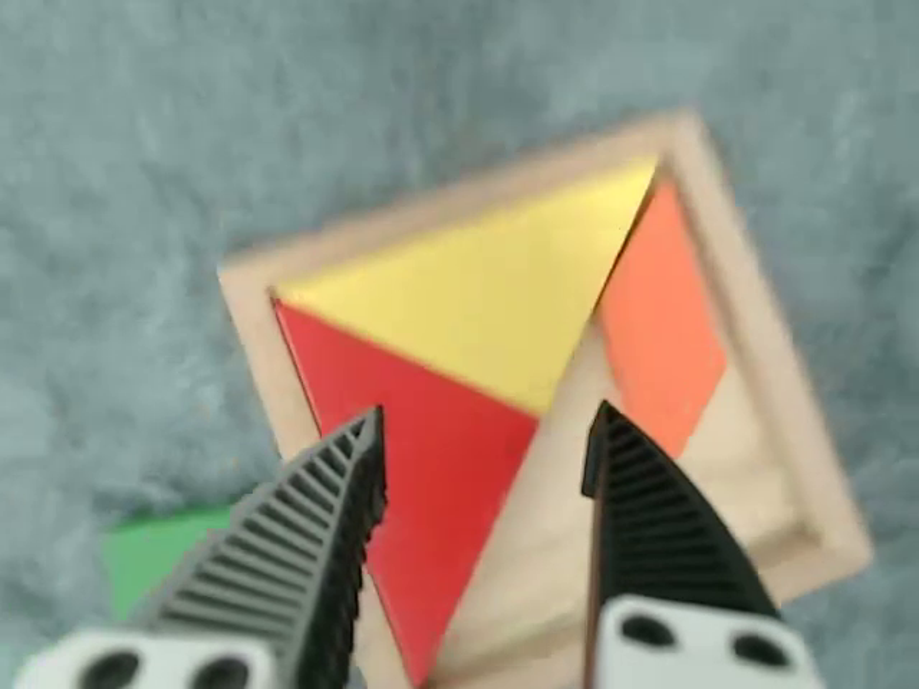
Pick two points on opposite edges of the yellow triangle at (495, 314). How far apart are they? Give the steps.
Real span ≈ 4.8 cm
Edges: (463, 222), (529, 411)
Apparent span = √((529 − 463)² + (411 − 222)²) = 200 px
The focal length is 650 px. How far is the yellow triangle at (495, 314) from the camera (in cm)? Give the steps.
Distance from the camera = focal length × real span ÷ apparent span = 650 × 4.8 ÷ 200 = 15.6 cm
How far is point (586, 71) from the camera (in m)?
0.168
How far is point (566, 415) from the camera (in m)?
0.160
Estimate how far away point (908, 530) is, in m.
0.164
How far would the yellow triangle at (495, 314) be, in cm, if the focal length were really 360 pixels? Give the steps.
Distance from the camera = focal length × real span ÷ apparent span = 360 × 4.8 ÷ 200 = 8.6 cm
